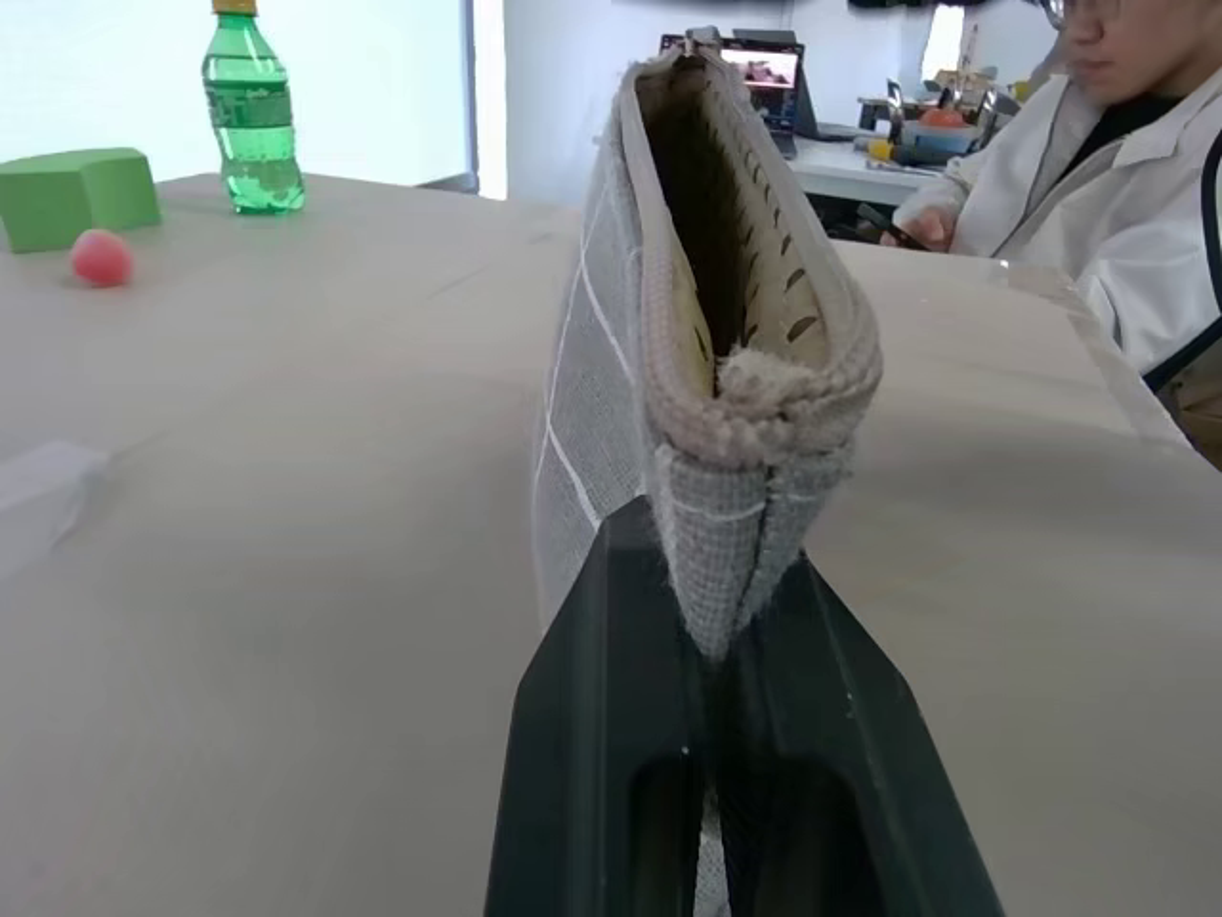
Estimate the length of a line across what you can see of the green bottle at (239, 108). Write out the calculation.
Actual span: about 5.8 cm
Edges: (211, 113), (288, 100)
Apparent span = sqrt((288 - 211)^2 + (113 - 100)^2) = 78 px
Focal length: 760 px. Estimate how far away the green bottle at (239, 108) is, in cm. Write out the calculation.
Depth = focal length * actual span / apparent span = 760 * 5.8 / 78 = 56.5 cm
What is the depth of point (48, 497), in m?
0.241
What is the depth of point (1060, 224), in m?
0.847
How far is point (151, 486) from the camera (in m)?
0.251
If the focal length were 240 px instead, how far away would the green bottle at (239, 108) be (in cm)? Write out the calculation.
Depth = focal length * actual span / apparent span = 240 * 5.8 / 78 = 17.8 cm
